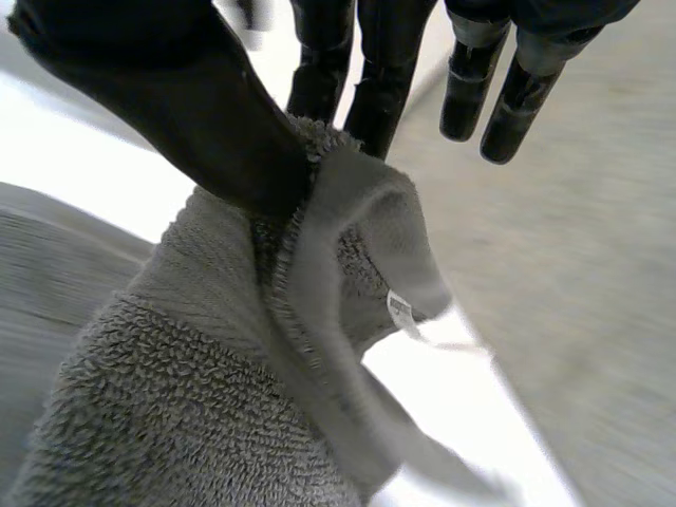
What's the distance to pixel (581,230) from the camera position? Reply in plain English.
Answer: It's 61.1 centimetres away.
Does the camera see pixel (580,195) at a greater distance than pixel (618,490)? Return a boolean.
Answer: true
Check the photo: how much farther is pixel (487,265) than pixel (54,98)? Reply in plain English.
Answer: By about 22.3 centimetres.
